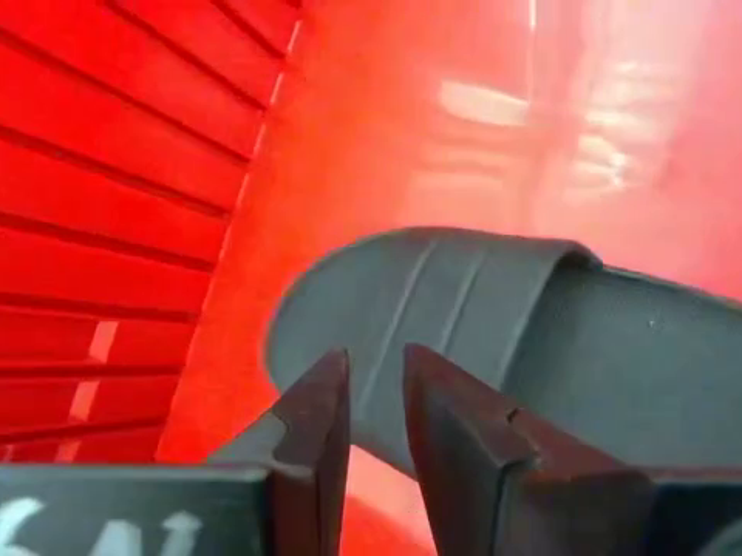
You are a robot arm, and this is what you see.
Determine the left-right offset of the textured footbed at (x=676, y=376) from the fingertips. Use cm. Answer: That's 10.4 cm right.
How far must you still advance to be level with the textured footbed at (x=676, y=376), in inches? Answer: Approx. 1.9 in.
